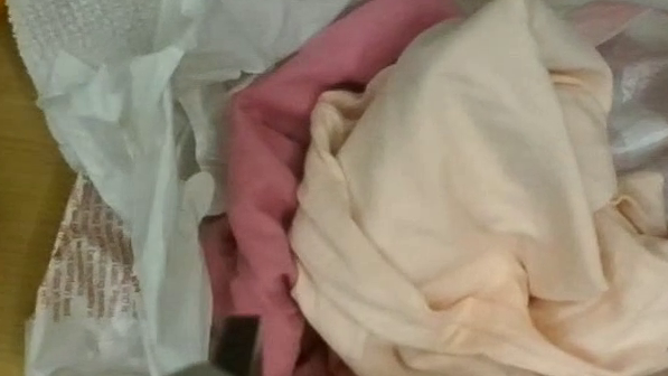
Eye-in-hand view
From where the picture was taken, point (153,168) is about 0.256 m away.
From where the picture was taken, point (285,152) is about 0.320 m away.
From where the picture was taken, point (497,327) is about 0.314 m away.
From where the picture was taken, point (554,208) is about 0.298 m away.
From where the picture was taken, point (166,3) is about 0.296 m away.
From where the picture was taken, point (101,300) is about 0.341 m away.
